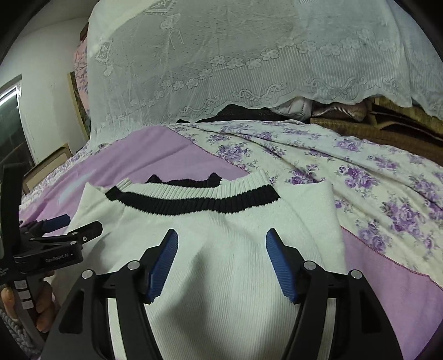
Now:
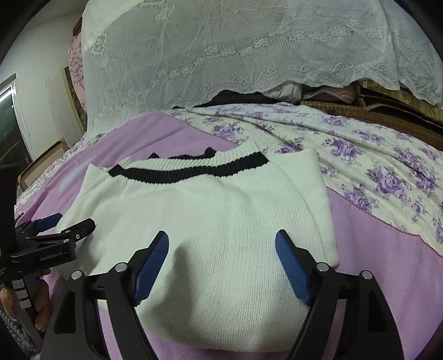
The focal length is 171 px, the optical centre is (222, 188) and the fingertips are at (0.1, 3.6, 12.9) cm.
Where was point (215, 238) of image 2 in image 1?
[220, 291]
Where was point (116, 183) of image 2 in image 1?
[112, 208]
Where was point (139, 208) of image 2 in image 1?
[137, 244]
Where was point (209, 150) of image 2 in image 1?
[213, 176]
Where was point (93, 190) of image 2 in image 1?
[90, 213]
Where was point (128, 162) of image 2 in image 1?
[126, 184]
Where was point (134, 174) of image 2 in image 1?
[132, 199]
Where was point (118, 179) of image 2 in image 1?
[115, 204]
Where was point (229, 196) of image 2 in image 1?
[235, 241]
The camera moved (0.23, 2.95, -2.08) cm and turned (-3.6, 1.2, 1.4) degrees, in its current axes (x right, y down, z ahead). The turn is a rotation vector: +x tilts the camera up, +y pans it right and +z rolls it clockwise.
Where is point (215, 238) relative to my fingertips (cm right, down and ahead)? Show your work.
Match in image 1: (220, 291)
Lens distortion: too large to triangulate
Depth by eye ≈ 13.3 cm
Right of the camera = (x − centre x) × depth ÷ focal length = (215 − 222) × 13.3 ÷ 171 = -0.5 cm
Down from the camera = (y − centre y) × depth ÷ focal length = (238 − 188) × 13.3 ÷ 171 = 3.9 cm
From the fingertips = (right, down, depth) − fingertips = (-0.5, 3.9, 13.3) − (0.1, 3.6, 12.9) = (-0.6, 0.3, 0.4) cm
Between the fingers? yes
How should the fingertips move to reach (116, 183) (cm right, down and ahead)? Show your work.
Match in image 1: (112, 208)
Lens distortion: too large to triangulate
Depth by eye ≈ 22.8 cm
Right of the camera ≈ -16.6 cm
Down from the camera ≈ -0.8 cm
From the fingertips = (right, down, depth) − fingertips = (-16.6, -0.8, 22.8) − (0.1, 3.6, 12.9) = (-16.7, -4.4, 9.9) cm
Between the fingers? no
